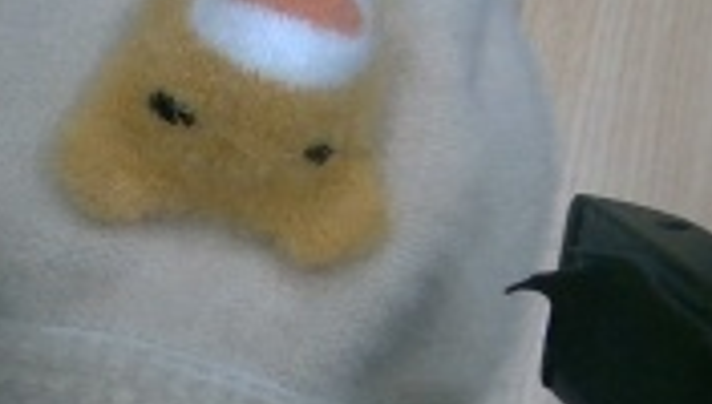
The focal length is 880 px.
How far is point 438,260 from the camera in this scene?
4.64 inches

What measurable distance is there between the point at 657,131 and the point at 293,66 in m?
0.11

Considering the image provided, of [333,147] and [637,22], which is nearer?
[333,147]

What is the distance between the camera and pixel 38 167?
10.0 cm

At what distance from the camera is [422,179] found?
118 mm

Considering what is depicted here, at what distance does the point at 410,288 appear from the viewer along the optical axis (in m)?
0.11

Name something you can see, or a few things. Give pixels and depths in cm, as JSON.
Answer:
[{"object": "glove", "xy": [196, 389], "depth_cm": 10.0}]

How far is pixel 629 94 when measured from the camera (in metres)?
0.19

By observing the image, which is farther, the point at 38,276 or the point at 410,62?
the point at 410,62

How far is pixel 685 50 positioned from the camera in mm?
202

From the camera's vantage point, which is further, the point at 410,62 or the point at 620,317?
the point at 410,62

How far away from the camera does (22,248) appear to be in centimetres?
9.5

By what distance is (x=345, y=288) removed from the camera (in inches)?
4.33

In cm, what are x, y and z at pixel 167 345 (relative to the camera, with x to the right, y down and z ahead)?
(-2.2, 1.7, 10.1)

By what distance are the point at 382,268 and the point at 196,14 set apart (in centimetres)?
3.9

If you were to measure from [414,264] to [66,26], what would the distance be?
0.06m

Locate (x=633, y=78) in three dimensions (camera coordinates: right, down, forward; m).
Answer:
(0.055, -0.025, 0.195)

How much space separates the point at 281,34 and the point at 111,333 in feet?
0.13
